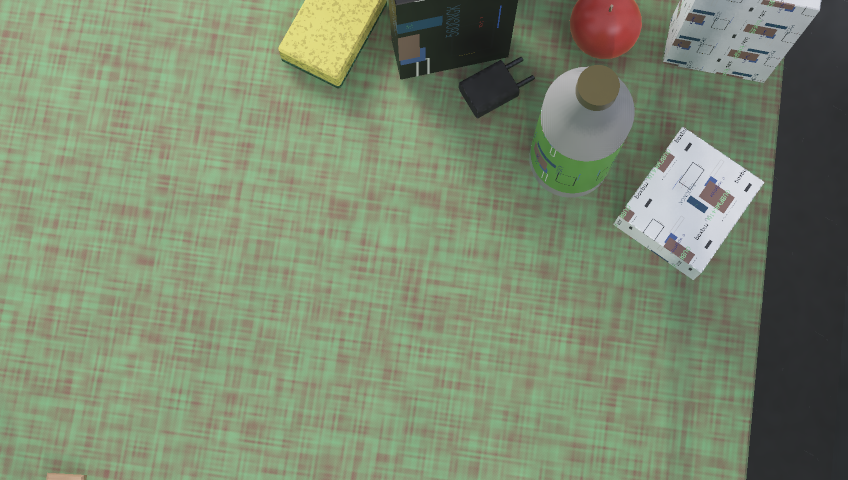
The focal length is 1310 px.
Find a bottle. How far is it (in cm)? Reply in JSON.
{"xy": [580, 130], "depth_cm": 95.6}
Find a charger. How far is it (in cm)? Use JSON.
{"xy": [491, 87], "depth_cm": 110.3}
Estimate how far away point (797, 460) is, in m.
1.99
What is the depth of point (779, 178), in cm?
207.5
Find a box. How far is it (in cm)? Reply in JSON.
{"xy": [688, 203], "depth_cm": 106.8}
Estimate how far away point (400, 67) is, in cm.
109.5
